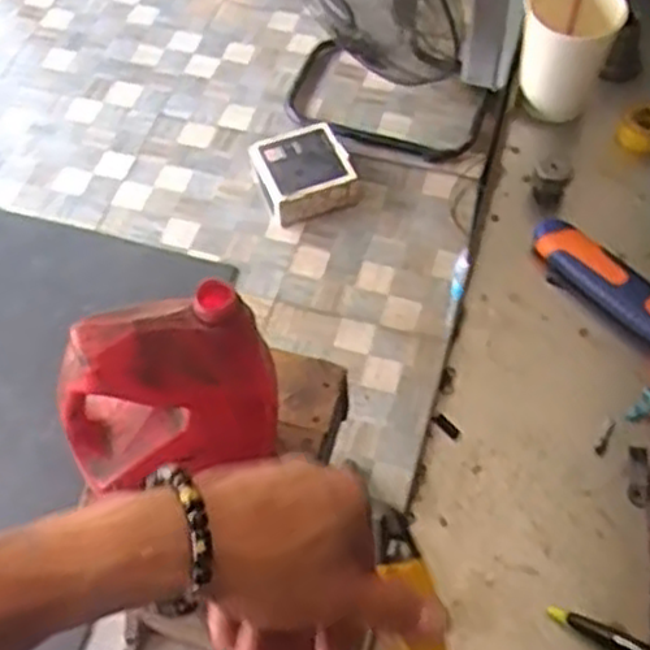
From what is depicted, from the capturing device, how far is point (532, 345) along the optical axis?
623mm

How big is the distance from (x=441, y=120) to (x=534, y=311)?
4.664ft

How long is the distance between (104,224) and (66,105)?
17.96 inches

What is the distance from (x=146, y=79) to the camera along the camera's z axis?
7.078 ft

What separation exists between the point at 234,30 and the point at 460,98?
25.99 inches

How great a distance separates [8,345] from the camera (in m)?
1.601

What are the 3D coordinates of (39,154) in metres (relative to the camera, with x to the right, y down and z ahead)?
(-0.648, -0.388, 2.041)

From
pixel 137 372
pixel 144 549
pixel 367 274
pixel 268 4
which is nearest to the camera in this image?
pixel 144 549

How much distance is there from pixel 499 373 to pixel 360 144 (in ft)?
4.606

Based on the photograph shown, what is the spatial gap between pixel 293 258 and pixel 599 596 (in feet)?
4.412

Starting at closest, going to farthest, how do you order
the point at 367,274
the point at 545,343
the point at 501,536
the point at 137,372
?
the point at 501,536 < the point at 545,343 < the point at 137,372 < the point at 367,274

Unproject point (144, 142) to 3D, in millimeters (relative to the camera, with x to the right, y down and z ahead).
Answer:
(-404, -410, 2018)

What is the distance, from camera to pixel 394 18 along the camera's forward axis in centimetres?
194.7

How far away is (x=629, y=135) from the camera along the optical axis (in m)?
0.714

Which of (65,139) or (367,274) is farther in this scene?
(65,139)

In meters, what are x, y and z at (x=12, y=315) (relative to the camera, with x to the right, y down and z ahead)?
(-0.568, -0.018, 1.633)

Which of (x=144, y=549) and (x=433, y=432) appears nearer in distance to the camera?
(x=144, y=549)

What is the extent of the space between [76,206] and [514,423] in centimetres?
158.9

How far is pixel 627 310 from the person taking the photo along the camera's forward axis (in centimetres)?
61.4

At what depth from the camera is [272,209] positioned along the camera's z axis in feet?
6.072

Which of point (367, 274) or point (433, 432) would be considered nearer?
point (433, 432)

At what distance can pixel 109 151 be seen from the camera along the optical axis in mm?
2001

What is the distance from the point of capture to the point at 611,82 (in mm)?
760
